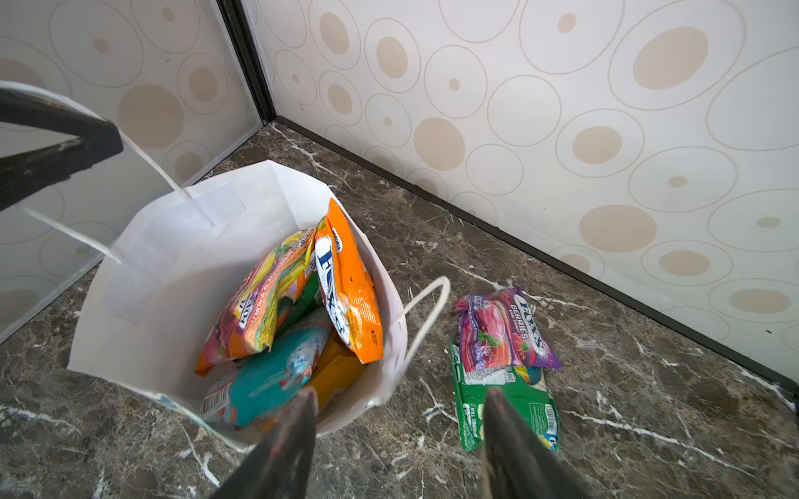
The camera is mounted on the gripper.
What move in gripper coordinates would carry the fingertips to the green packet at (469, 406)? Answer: Right 101 mm / down 271 mm / forward 191 mm.
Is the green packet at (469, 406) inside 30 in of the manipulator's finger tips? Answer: Yes.
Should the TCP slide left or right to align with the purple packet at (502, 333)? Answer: Right.
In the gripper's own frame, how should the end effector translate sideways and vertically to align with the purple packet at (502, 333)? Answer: Right 157 mm / down 207 mm.
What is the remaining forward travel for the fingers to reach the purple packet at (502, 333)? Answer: Around 255 mm.
